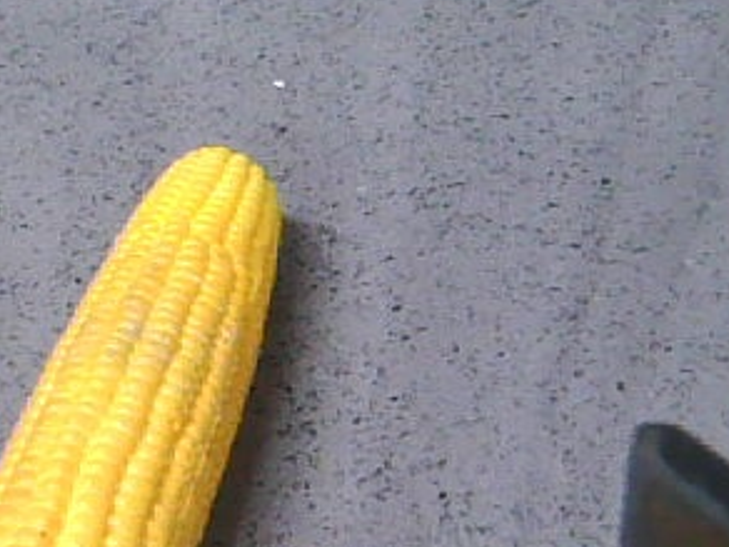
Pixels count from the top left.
does the camera sit more than 20 inches from the corn near (126, 415)
Write 1 for yes and 0 for no.
=> 0
Please give distance of point (161, 243) from the corn near (126, 415).
=> It comes to 2.1 inches.
Distance from camera: which is greater, point (161, 243) or point (662, 63)?
=> The more distant is point (662, 63).
Depth estimate for point (210, 8), please.
=> About 17.5 inches from the camera.
Point (547, 368) is how far from the camera?
=> That's 13.6 inches.
How far does the camera sit from point (525, 378)?
=> About 13.5 inches.
10 inches — is point (720, 163) closer than that to the camera? Write 1 for yes and 0 for no.
=> 0
